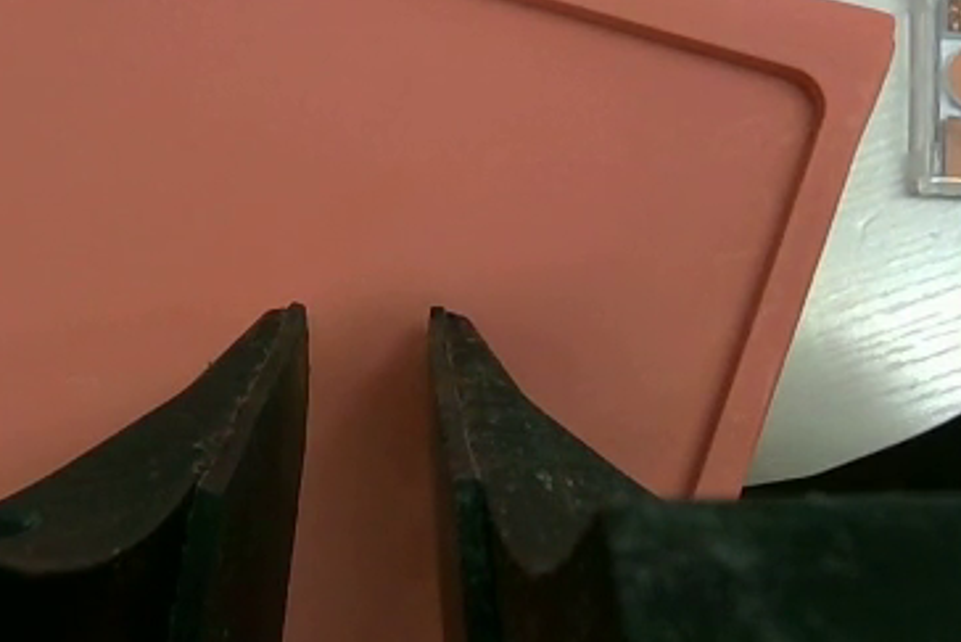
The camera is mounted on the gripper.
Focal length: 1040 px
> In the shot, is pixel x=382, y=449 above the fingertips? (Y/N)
N.
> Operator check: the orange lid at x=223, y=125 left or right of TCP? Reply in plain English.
To line up with the orange lid at x=223, y=125, the gripper must shift left.
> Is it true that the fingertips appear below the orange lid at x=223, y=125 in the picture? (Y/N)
Y.
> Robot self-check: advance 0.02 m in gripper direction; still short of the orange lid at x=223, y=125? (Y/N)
Y
